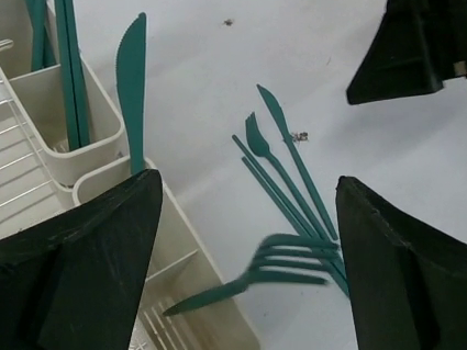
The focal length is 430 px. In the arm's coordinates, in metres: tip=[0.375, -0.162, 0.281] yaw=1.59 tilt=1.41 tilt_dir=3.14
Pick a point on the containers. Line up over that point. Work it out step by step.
Containers: pixel (41, 103)
Spot straight below the gripper: (206, 302)
Gap right in the picture ≈ -0.120 m
Gap up in the picture ≈ 0.091 m
Picture right, in the arm's axes = (cos(yaw), sin(yaw)) = (cos(1.59), sin(1.59)) = (-0.019, 1.000)
Picture up, in the arm's axes = (-sin(yaw), cos(yaw)) = (-1.000, -0.019)
Move = gap right · picture right + gap up · picture up = -0.120 · (-0.019, 1.000) + 0.091 · (-1.000, -0.019) = (-0.089, -0.122) m
Target = tip + move = (0.375, -0.162) + (-0.089, -0.122) = (0.286, -0.284) m
Distance to move = √((-0.089)² + (-0.122)²) = 0.151 m
Lined up before moving (within 0.02 m)? 0.151 ≥ 0.02, so no
